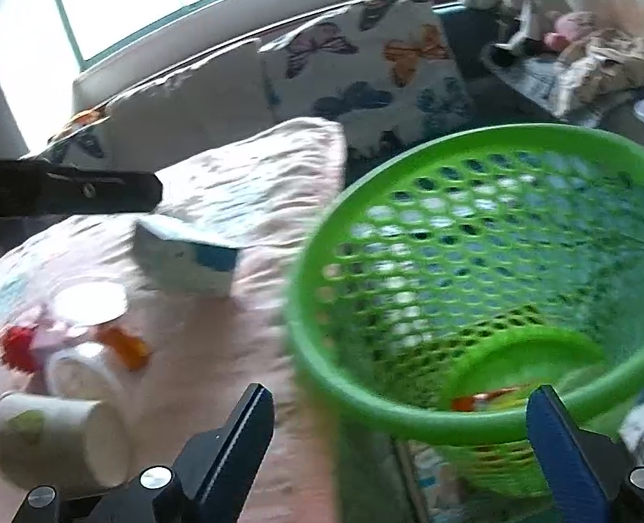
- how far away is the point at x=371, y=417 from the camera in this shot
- Approx. 18.4 cm
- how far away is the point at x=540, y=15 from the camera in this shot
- Approx. 95.5 cm
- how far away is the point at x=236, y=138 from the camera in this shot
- Approx. 127.0 cm
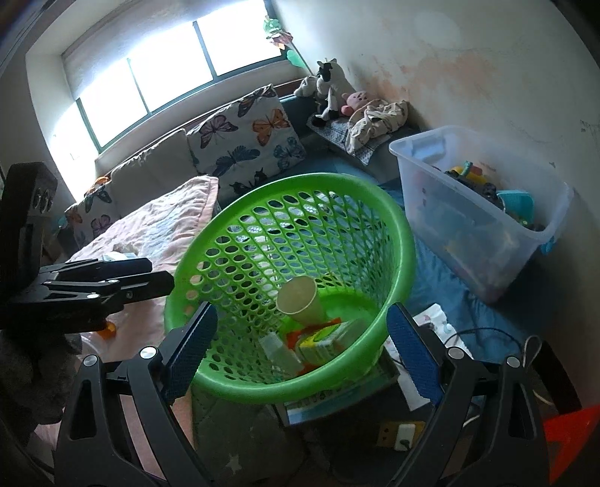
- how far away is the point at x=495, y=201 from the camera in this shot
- Approx. 33.1 cm
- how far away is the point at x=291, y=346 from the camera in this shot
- Approx. 37.8 cm
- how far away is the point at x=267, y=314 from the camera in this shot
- Approx. 39.4 cm
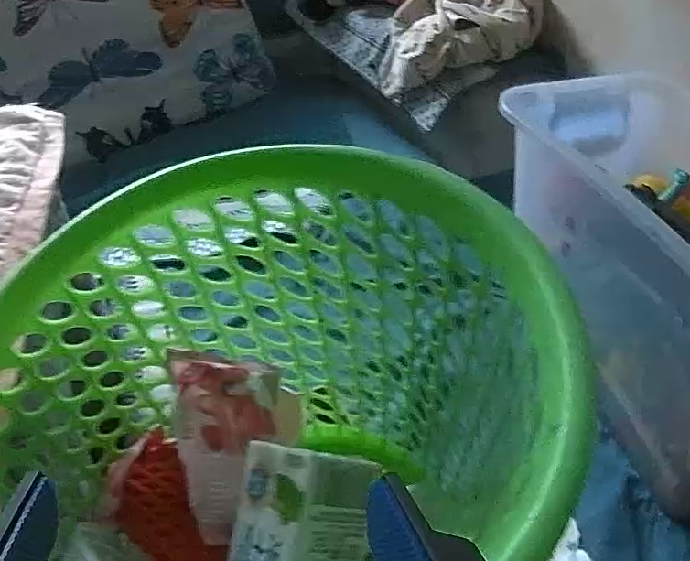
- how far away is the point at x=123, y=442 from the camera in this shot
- Approx. 31.2 cm
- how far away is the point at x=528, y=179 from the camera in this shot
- Approx. 58.5 cm
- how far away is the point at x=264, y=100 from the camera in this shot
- Approx. 120.4 cm
